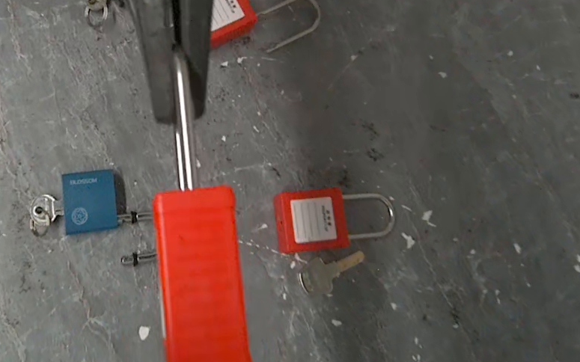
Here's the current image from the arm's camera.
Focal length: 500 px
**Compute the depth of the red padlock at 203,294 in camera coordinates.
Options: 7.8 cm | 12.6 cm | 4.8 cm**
12.6 cm

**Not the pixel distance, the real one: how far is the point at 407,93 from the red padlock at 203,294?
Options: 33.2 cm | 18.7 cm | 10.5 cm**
33.2 cm

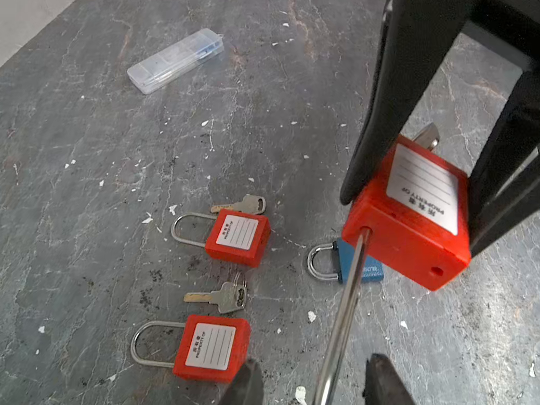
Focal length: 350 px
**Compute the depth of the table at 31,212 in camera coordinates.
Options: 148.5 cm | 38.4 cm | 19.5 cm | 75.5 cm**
38.4 cm

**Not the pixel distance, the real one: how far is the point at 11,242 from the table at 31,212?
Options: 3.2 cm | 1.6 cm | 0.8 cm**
3.2 cm

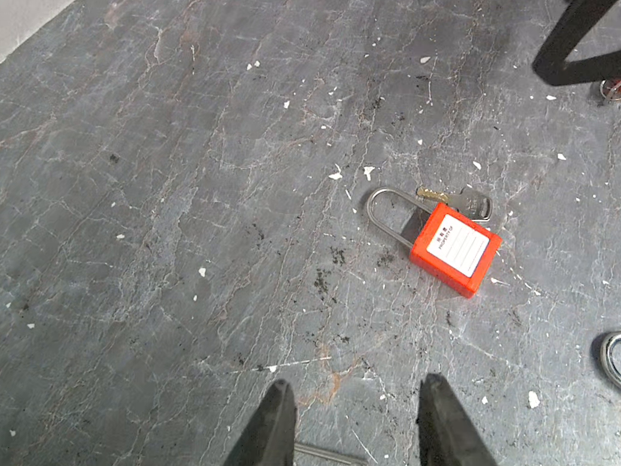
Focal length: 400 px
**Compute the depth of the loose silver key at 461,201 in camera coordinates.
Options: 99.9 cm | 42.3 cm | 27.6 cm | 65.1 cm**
27.6 cm

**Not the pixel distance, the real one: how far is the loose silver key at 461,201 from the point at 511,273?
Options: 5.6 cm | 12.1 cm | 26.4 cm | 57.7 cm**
5.6 cm

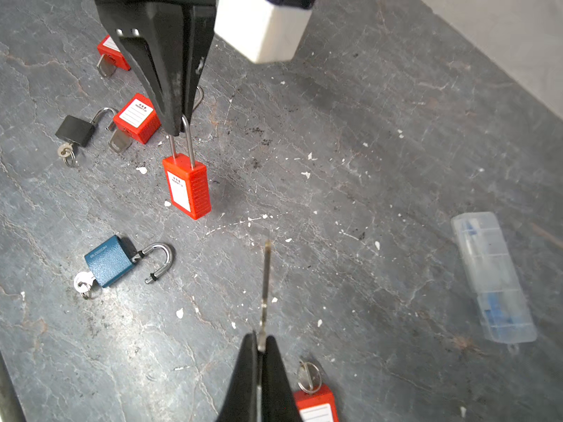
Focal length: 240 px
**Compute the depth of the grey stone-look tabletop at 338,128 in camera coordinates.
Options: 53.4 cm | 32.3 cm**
32.3 cm

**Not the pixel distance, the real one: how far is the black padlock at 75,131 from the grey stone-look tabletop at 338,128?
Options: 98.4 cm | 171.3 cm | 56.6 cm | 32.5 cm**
32.5 cm

